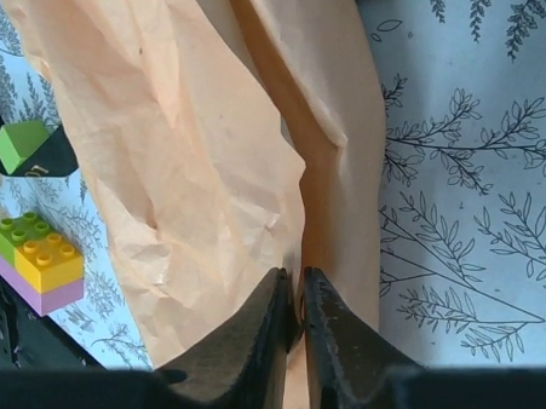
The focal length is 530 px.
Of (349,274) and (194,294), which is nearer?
(349,274)

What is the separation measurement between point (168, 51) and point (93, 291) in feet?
0.75

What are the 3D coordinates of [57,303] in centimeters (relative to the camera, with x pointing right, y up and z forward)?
(-14.7, -6.8, 36.4)

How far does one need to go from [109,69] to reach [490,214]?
0.16 m

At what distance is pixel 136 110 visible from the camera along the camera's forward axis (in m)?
0.22

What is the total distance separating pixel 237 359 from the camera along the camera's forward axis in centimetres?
8.3

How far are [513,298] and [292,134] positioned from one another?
0.09 m

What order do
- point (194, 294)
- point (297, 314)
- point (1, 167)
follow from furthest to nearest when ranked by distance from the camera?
point (1, 167) → point (194, 294) → point (297, 314)

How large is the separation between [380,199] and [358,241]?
0.04 meters

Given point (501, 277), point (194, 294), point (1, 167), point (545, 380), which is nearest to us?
point (545, 380)

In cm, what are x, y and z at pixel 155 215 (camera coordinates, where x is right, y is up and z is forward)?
(-4.7, -0.5, 21.4)

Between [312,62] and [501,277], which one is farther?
[501,277]

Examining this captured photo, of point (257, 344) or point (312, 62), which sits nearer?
point (257, 344)

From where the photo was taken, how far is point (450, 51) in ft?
0.54

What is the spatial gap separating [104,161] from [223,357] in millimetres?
154

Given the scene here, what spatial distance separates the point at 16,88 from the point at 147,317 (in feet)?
0.70

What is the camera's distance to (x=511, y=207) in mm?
166

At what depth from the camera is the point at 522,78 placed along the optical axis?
0.15 metres

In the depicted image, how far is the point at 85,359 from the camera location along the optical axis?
411 mm

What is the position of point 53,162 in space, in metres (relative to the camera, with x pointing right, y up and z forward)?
(-0.135, 0.026, 0.331)

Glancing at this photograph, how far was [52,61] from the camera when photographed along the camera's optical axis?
0.734ft

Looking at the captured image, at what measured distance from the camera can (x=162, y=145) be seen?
21.0 cm

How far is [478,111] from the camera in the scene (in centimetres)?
16.4
